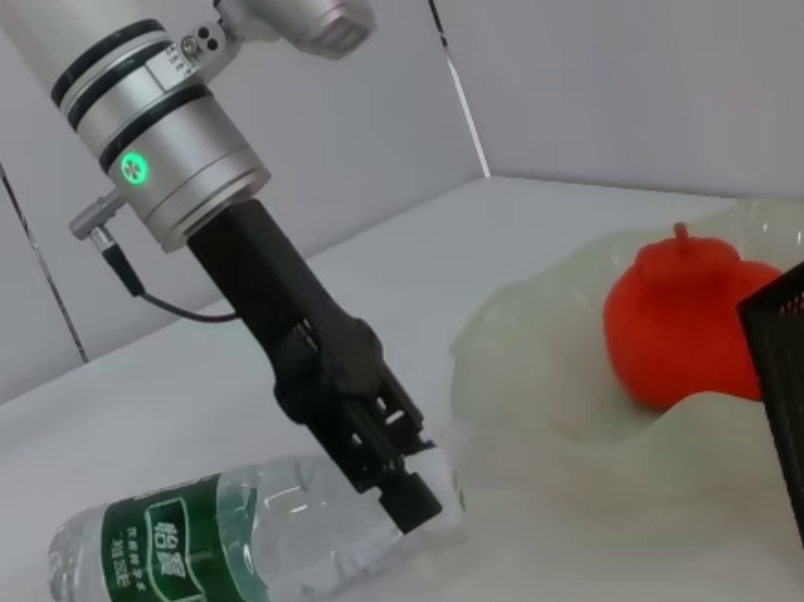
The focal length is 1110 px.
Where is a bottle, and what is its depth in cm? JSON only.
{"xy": [276, 535], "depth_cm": 46.0}
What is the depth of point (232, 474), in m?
0.486
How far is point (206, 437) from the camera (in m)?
0.686
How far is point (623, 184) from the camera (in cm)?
84.8
